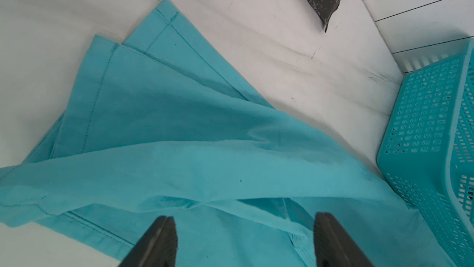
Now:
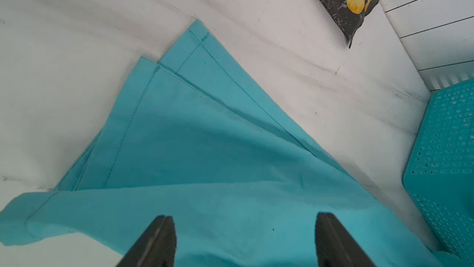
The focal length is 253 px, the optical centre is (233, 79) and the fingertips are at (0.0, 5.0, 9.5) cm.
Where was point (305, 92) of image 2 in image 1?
[281, 77]
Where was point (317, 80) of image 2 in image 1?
[293, 65]
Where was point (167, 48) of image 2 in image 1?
[131, 30]
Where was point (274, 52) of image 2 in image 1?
[249, 36]
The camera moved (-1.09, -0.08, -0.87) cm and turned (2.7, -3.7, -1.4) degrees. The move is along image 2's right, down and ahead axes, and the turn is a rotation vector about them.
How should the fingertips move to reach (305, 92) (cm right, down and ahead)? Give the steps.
Same point in image 1: (281, 77)
Lens distortion: small
Corrected for the turn = (281, 77) rotated by (-2.7, 3.7, 1.4) degrees = (298, 90)
Parallax in x = 298 - 305 = -7 px, too small to triangulate
Estimated depth ≈ 31.4 cm
Right of the camera = (x - centre x) × depth / focal length = (305 - 233) × 31.4 / 253 = 8.9 cm
Down from the camera = (y - centre y) × depth / focal length = (92 - 79) × 31.4 / 253 = 1.6 cm
From the fingertips = (right, down, depth) - fingertips = (8.9, 1.6, 31.4) - (0.0, 5.0, 9.5) = (8.9, -3.4, 21.9) cm
If I closed now, would that point be between the fingertips? no
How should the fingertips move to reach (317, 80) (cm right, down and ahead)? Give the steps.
Same point in image 1: (293, 65)
Lens distortion: small
Corrected for the turn = (293, 65) rotated by (-2.7, 3.7, 1.4) degrees = (311, 78)
Parallax in x = 311 - 317 = -6 px, too small to triangulate
Estimated depth ≈ 32.8 cm
Right of the camera = (x - centre x) × depth / focal length = (317 - 233) × 32.8 / 253 = 10.9 cm
Down from the camera = (y - centre y) × depth / focal length = (80 - 79) × 32.8 / 253 = 0.1 cm
From the fingertips = (right, down, depth) - fingertips = (10.9, 0.1, 32.8) - (0.0, 5.0, 9.5) = (10.9, -4.9, 23.3) cm
If I closed now, would that point be between the fingertips? no
